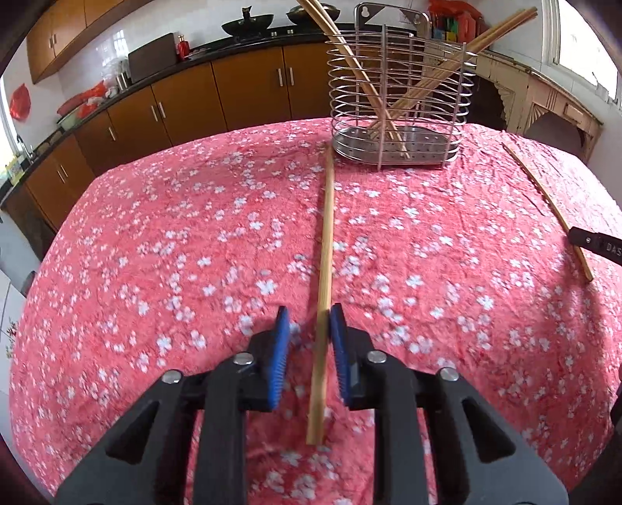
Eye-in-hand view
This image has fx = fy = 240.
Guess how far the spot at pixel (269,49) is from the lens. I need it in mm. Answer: 860 millimetres
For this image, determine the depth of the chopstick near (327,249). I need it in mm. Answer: 153 millimetres
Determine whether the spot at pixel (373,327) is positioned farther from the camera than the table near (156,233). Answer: no
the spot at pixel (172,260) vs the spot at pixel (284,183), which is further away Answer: the spot at pixel (284,183)
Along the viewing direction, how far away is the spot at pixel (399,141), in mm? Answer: 200 millimetres
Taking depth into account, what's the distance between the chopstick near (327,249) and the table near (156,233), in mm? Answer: 152 millimetres
